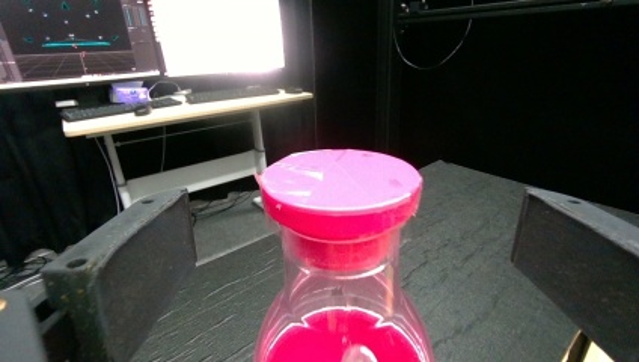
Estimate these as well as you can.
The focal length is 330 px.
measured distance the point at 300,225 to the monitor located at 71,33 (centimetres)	168
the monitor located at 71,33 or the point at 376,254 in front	point at 376,254
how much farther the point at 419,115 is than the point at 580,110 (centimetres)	43
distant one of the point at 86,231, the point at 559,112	point at 86,231
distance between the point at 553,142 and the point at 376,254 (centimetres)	119
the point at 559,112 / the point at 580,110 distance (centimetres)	5
